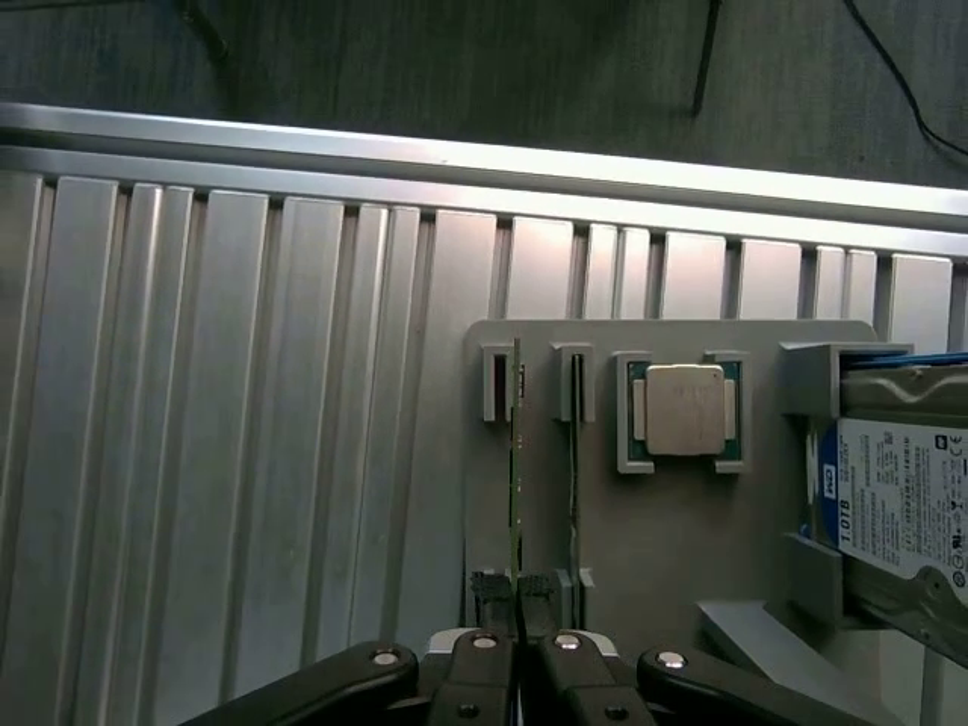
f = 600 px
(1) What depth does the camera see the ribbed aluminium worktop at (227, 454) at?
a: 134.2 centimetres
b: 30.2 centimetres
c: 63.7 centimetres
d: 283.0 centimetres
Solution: b
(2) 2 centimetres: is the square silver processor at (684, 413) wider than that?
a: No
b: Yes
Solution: b
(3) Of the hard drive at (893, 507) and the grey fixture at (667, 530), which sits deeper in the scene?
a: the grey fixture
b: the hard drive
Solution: a
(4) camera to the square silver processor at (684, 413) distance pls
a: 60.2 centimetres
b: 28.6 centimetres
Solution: b
